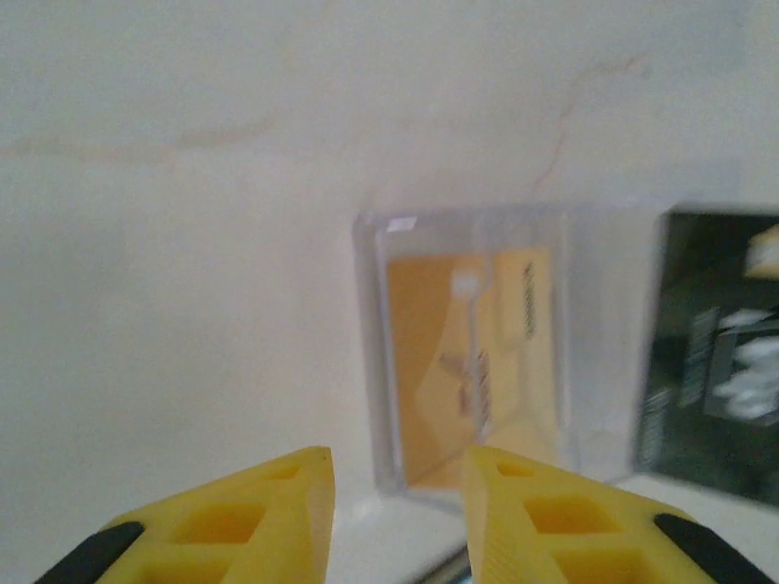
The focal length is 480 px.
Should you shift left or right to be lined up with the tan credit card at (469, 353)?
right
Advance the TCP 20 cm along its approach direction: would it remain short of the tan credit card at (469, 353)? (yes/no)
no
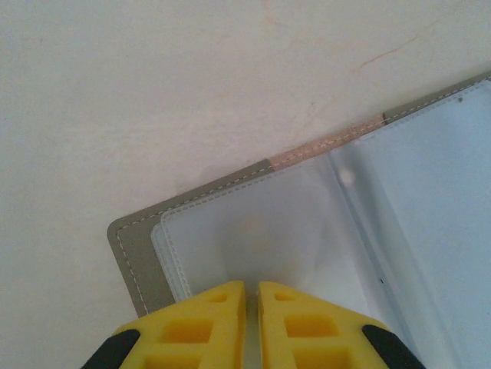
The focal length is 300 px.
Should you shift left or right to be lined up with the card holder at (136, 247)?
left
